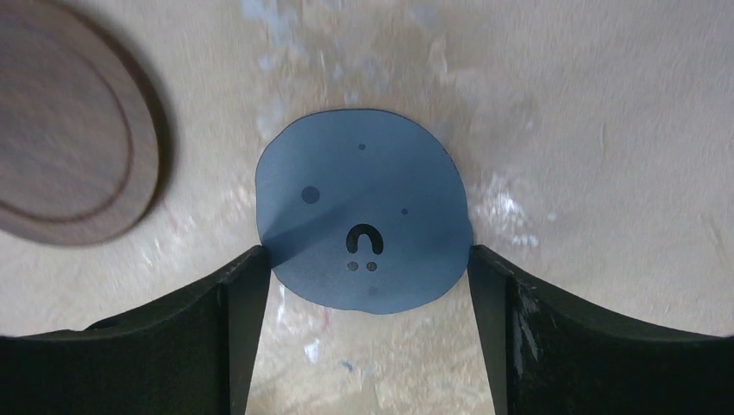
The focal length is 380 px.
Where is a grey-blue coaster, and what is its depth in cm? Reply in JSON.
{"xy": [365, 233], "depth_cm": 14.6}
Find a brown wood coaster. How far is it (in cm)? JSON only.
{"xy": [77, 131], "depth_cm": 13.1}
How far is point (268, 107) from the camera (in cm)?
13.3
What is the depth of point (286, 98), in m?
0.132
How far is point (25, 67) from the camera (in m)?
0.123
